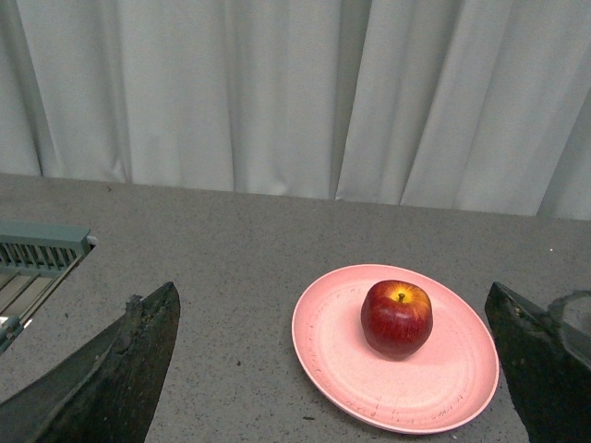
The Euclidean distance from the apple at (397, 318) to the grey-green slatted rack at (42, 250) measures 57 centimeters.
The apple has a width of 7 centimeters.
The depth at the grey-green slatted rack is 60 centimeters.
